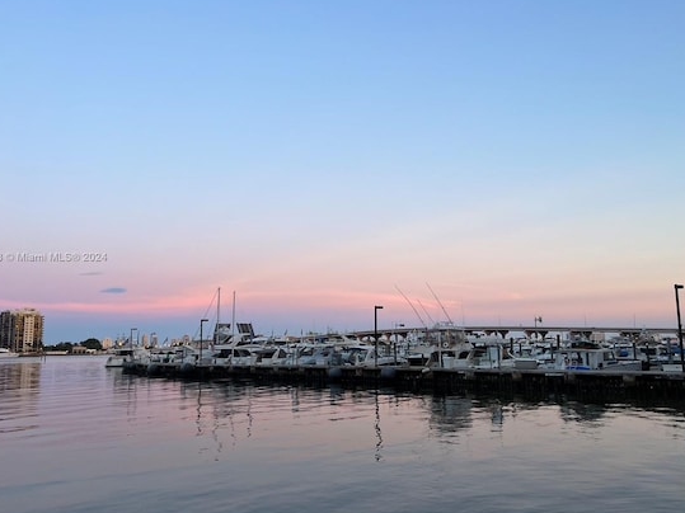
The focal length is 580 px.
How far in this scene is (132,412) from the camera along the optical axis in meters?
49.6

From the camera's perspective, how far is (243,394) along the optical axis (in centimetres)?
6668

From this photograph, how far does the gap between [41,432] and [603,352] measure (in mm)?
62659

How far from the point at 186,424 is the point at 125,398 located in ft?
87.1

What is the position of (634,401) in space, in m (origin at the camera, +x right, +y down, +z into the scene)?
(25.23, 12.61, 49.73)

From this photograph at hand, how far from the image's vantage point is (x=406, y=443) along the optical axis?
103ft

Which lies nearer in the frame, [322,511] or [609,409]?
[322,511]

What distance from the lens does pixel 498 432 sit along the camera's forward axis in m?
35.0

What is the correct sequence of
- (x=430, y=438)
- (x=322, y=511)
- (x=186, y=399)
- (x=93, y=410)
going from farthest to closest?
(x=186, y=399) > (x=93, y=410) > (x=430, y=438) > (x=322, y=511)

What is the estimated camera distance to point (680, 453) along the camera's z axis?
2761 centimetres

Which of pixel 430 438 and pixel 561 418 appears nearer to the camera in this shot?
pixel 430 438

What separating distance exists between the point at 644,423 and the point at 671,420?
247cm

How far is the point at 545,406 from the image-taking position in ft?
158

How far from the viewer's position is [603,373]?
56.2 meters

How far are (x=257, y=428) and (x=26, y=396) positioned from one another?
3810 centimetres

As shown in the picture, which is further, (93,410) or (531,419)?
(93,410)

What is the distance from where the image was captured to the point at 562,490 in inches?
826

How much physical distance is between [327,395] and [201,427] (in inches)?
1024

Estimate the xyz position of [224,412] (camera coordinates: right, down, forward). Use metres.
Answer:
(-9.85, 13.03, 48.54)

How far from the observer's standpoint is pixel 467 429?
36387mm

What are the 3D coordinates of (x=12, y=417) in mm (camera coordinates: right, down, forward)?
(-25463, 12441, 45114)

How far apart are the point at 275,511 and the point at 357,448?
457 inches

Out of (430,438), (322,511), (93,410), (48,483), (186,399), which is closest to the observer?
(322,511)
